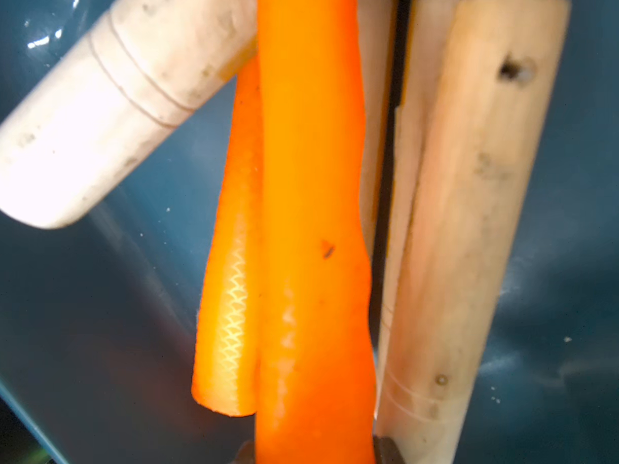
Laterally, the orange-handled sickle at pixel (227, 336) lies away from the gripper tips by 3.7 cm to the left.
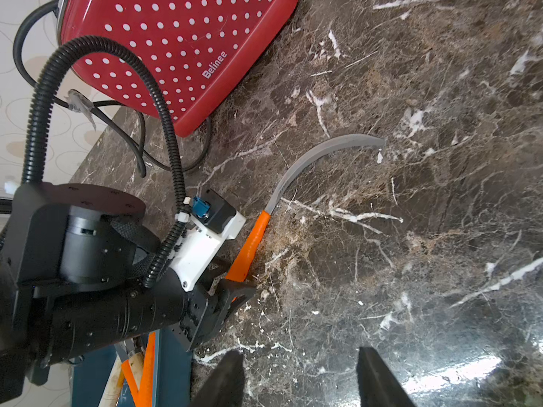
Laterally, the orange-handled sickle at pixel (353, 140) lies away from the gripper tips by 5.8 cm to the right.
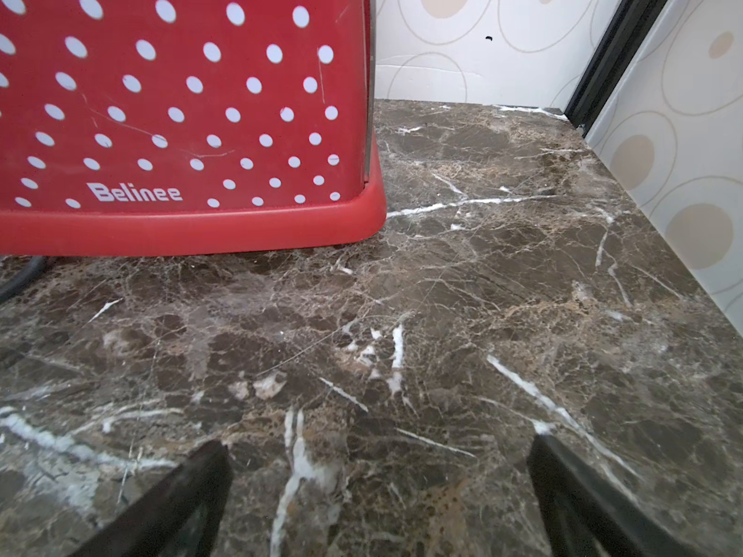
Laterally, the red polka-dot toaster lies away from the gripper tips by 10.9 cm to the left.
